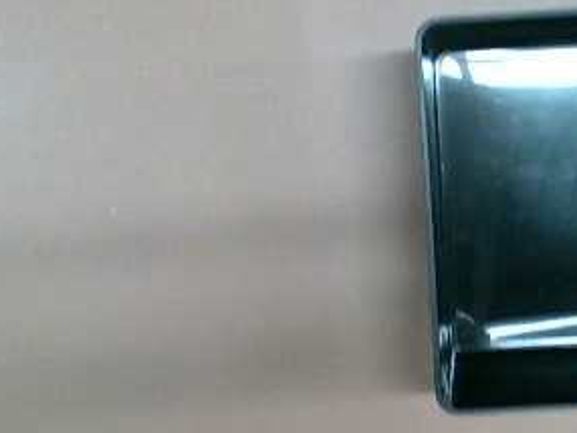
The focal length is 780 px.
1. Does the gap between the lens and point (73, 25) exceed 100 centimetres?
No
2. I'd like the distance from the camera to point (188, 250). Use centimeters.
Approximately 59.4 centimetres
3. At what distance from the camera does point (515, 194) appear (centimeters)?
Approximately 54.2 centimetres
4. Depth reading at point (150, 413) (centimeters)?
Approximately 61.7 centimetres
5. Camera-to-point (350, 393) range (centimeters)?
Approximately 58.5 centimetres
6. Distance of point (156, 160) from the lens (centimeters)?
Approximately 59.0 centimetres
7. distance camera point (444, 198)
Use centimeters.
Approximately 54.8 centimetres
